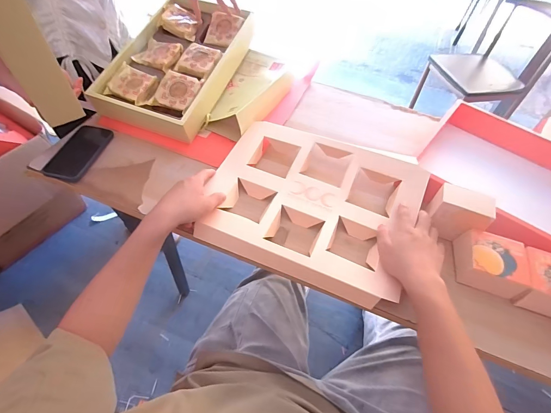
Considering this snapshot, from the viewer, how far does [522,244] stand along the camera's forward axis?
0.543 metres

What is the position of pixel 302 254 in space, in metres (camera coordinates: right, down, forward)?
(0.046, 0.082, 0.530)

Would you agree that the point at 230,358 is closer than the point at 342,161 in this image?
Yes

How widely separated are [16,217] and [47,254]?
13.06 inches

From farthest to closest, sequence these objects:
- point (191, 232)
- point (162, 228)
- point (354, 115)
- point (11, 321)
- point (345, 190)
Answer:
point (11, 321)
point (354, 115)
point (345, 190)
point (191, 232)
point (162, 228)

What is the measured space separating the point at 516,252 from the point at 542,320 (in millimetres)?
112

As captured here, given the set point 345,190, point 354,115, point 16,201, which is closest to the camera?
point 345,190

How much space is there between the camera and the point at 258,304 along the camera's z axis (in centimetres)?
72.1

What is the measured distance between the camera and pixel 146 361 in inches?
42.14

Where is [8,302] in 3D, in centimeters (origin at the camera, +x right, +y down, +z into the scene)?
(-103.0, 37.0, 117.7)

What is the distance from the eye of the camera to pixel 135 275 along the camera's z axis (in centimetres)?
47.4

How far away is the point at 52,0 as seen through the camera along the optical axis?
617mm

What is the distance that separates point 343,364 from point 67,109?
73.8 centimetres

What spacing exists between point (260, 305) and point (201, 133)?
0.414 meters

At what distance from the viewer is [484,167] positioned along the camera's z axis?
858 mm

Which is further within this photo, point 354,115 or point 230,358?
point 354,115

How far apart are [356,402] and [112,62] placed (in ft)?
2.866

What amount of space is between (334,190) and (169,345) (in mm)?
874

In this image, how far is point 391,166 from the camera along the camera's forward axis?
26.51 inches

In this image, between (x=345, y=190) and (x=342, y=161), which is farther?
(x=342, y=161)

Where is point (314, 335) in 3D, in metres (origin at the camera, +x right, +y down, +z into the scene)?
(0.144, 0.482, 1.171)

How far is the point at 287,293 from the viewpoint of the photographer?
0.788 metres

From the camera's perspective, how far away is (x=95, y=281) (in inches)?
17.59
